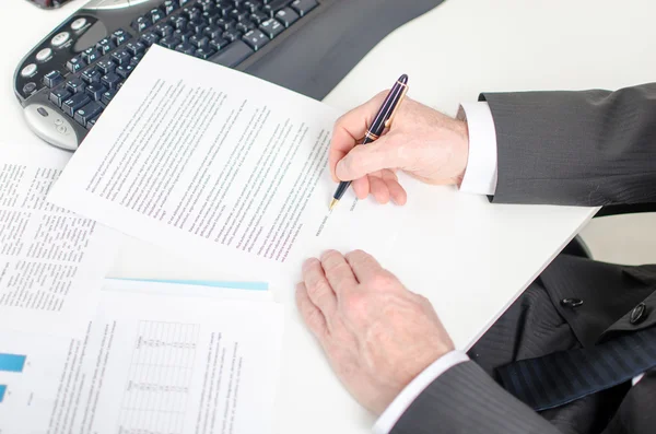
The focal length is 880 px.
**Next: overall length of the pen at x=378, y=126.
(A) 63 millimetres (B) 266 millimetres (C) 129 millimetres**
(C) 129 millimetres

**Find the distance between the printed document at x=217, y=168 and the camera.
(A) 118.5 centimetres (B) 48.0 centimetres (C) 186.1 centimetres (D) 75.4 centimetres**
(D) 75.4 centimetres

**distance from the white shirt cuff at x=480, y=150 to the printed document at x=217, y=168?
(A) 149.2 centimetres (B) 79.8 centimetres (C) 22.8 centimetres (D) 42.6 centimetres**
(C) 22.8 centimetres

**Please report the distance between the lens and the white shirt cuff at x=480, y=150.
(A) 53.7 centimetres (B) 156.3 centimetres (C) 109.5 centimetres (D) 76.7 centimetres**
(D) 76.7 centimetres

